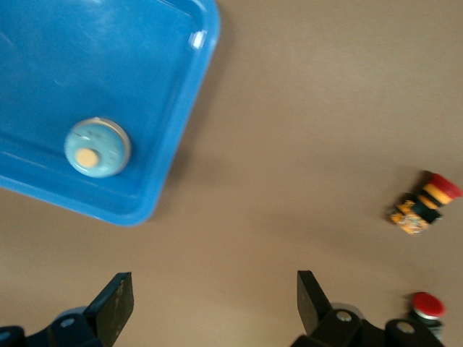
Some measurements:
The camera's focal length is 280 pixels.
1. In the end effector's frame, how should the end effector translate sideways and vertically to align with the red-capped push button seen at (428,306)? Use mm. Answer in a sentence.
Shift 296 millimetres right and 158 millimetres down.
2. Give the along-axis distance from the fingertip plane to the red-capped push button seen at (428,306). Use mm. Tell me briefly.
218 millimetres more.
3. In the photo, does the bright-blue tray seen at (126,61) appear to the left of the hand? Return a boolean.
true
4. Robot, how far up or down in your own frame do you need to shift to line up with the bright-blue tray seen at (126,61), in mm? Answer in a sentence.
Nudge it 161 millimetres up.
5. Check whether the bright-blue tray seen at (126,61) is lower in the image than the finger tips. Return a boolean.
False.
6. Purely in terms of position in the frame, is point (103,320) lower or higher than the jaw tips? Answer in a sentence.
Point (103,320) is lower in the frame.
